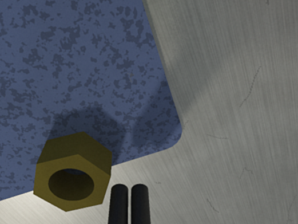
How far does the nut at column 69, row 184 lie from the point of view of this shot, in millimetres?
It's about 122 mm away.
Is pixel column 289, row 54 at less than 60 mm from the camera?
No.
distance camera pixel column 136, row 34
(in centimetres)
Pixel column 136, row 34 sits about 9.6 cm away.
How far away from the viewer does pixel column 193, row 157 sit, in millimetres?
134 mm, roughly.
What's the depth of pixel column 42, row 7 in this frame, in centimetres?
Its depth is about 8.7 cm.
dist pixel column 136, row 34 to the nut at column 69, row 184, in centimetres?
Straight line: 8.0 cm.
